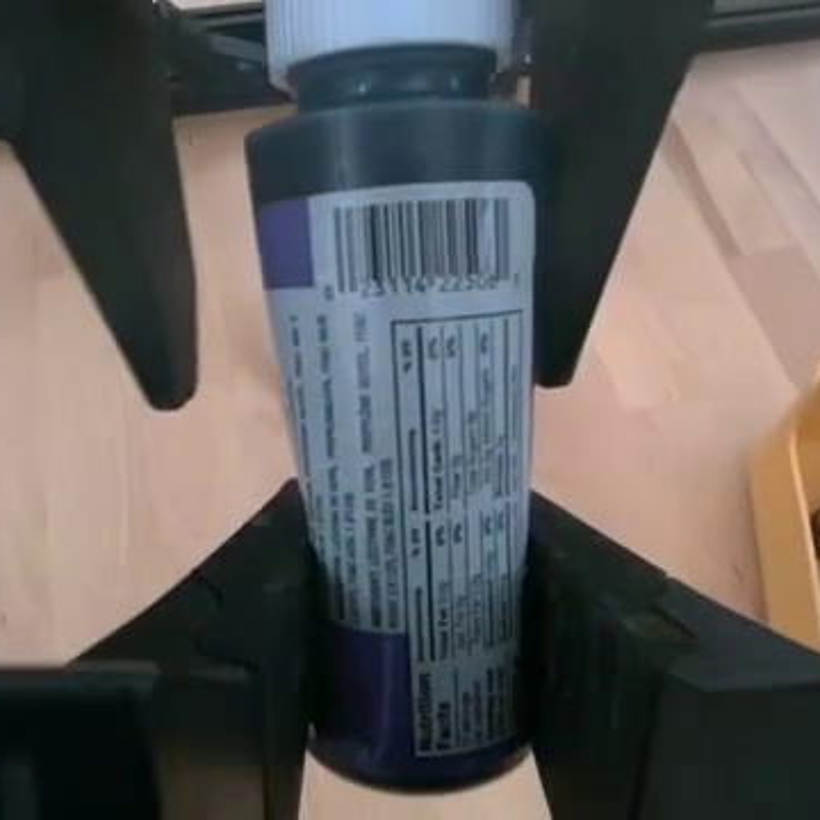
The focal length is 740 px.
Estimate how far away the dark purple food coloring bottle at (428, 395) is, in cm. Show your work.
Physical size ≈ 2.7 cm
Endpoints: (283, 395), (531, 395)
Size in the image = 531 - 283 = 248 px
Depth = focal length × physical size / size in the image = 740 × 2.7 / 248 = 8.1 cm
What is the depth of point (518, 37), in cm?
8.5
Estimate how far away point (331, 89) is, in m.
0.076
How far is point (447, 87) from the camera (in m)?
0.074
